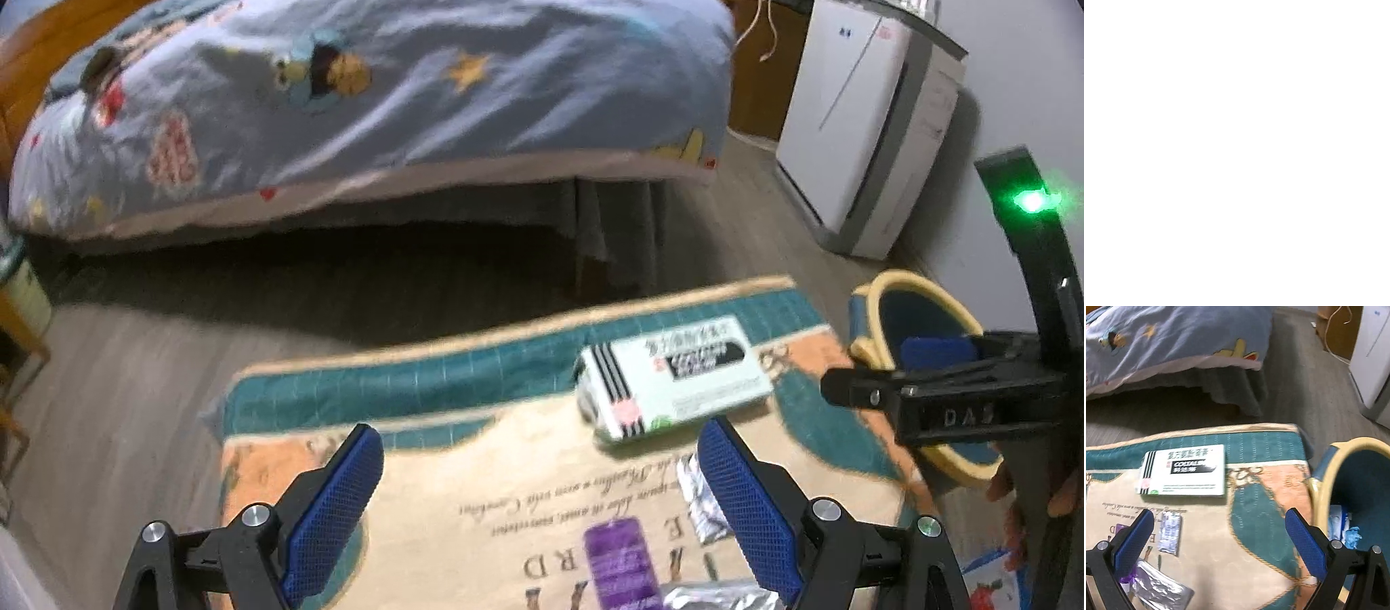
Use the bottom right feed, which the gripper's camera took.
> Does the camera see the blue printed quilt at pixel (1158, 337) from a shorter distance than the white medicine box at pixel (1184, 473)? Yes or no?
No.
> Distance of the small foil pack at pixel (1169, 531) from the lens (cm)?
About 18.5 centimeters.
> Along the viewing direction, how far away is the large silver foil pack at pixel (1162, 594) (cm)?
Depth: 13.9 centimeters.
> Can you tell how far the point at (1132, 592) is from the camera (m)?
Roughly 0.138 meters from the viewpoint.
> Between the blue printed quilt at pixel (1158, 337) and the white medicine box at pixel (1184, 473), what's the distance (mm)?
Best guess: 326 millimeters.
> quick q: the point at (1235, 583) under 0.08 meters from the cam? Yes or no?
No.
